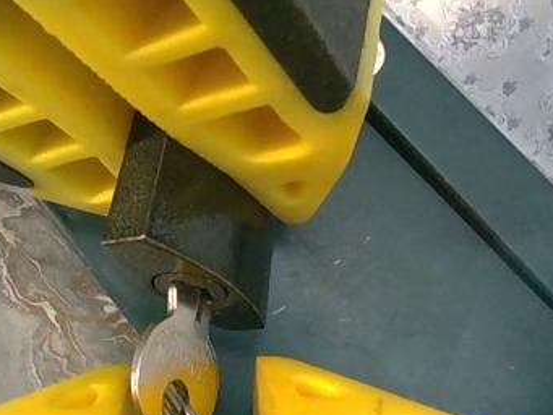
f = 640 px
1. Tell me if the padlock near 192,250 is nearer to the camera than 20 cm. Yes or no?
Yes
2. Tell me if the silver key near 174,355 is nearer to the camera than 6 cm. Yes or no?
No
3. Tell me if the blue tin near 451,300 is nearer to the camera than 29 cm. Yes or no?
Yes
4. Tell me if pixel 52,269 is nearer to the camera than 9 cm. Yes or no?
No
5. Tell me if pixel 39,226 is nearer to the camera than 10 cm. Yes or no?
No
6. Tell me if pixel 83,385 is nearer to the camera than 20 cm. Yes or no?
Yes
